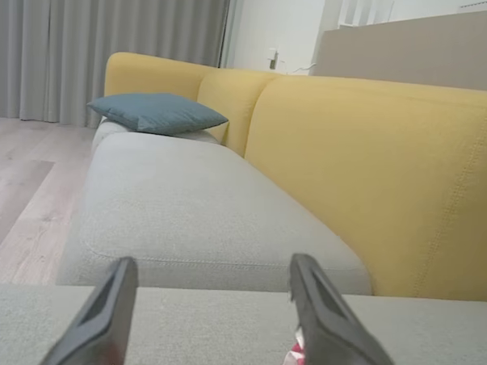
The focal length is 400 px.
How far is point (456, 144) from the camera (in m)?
0.650
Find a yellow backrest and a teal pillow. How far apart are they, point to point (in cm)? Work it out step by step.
Yellow backrest: at (421, 167), depth ≈ 70.1 cm
Teal pillow: at (157, 112), depth ≈ 166.9 cm
Gap across the image ≈ 72.1 cm
Depth gap = 166.9 − 70.1 = 96.8 cm
Total distance = √(gap across the image² + depth gap²) = √(72.1² + 96.8²) = 120.7 cm
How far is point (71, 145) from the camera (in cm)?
276.3
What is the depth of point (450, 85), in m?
1.044
